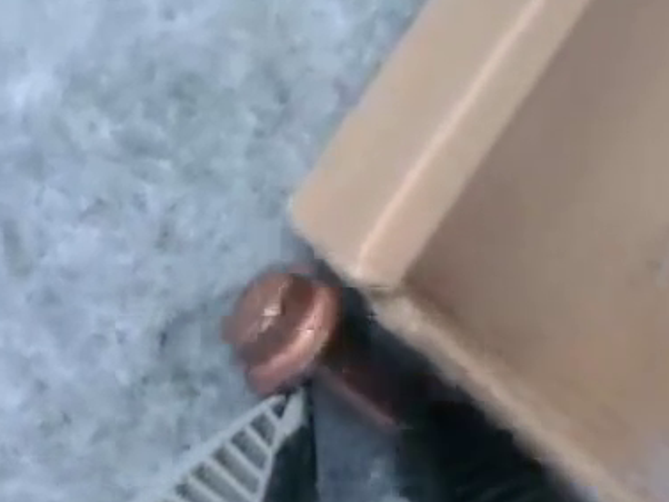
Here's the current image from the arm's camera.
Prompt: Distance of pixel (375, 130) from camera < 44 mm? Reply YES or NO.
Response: NO.

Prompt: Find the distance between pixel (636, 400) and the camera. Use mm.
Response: Around 132 mm.

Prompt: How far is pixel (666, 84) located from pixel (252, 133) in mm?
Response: Around 63 mm.

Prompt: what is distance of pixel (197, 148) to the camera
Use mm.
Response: Around 110 mm.

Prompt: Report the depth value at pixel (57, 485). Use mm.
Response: Around 115 mm.

